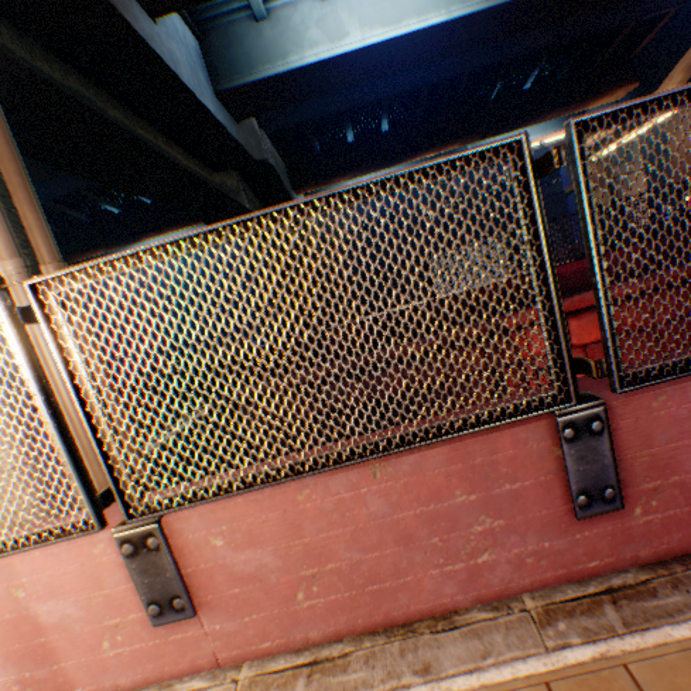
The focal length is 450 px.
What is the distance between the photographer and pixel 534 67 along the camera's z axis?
20643 mm

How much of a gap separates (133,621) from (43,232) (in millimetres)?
3939

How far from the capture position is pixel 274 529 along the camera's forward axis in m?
2.36

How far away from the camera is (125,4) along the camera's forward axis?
821 centimetres

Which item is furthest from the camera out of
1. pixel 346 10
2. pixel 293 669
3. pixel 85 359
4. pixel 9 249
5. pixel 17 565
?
pixel 346 10

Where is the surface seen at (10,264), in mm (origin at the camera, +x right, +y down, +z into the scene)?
(-2915, -673, 4288)

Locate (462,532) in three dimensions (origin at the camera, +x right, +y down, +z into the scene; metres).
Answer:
(0.63, 1.00, 2.29)

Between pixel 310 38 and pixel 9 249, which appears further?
pixel 310 38

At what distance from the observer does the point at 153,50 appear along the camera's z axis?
29.4 ft

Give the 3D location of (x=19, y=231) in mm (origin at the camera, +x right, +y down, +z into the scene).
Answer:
(-3300, -1128, 5009)

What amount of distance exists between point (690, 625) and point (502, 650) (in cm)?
86

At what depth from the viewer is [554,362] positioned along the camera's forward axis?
199 centimetres

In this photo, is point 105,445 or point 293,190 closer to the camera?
point 105,445

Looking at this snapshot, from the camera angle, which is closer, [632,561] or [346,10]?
[632,561]

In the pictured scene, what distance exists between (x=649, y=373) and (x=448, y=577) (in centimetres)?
145

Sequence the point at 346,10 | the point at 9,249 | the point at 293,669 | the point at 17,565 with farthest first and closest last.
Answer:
1. the point at 346,10
2. the point at 9,249
3. the point at 17,565
4. the point at 293,669

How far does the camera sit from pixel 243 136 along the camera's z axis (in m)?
15.2

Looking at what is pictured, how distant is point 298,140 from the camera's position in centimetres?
2259

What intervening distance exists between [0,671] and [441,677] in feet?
8.20

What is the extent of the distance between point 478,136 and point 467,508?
25.1 m

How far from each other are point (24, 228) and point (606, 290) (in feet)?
18.2

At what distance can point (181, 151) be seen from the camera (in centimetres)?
1340

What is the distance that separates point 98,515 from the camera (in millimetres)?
2196
